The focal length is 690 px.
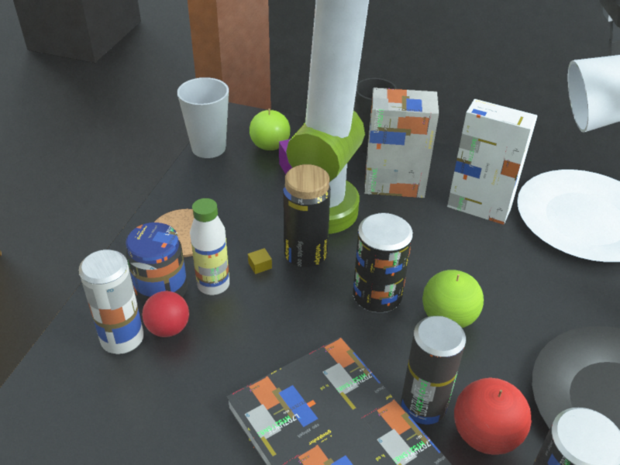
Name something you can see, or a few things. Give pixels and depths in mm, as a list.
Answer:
- box (490,160): 972 mm

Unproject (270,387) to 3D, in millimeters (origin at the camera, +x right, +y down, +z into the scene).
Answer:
(-45, 177, 787)

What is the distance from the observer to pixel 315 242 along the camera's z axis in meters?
0.92

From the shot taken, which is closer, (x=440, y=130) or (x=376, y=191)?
(x=376, y=191)

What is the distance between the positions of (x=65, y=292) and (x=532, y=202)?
148.0cm

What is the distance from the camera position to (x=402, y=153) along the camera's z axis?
3.347ft

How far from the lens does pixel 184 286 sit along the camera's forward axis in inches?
35.53

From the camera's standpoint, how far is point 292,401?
30.45 inches

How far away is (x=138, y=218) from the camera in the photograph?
102.8 cm

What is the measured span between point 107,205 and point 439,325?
1834 millimetres

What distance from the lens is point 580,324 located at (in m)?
0.89

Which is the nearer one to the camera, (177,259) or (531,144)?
(177,259)

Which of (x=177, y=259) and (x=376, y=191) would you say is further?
(x=376, y=191)

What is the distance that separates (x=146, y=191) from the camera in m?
2.40

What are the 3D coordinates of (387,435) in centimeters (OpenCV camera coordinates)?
(8.3, 21.9, 74.5)

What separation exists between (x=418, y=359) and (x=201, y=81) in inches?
24.43

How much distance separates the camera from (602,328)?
2.844 feet

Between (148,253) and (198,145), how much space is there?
13.01 inches
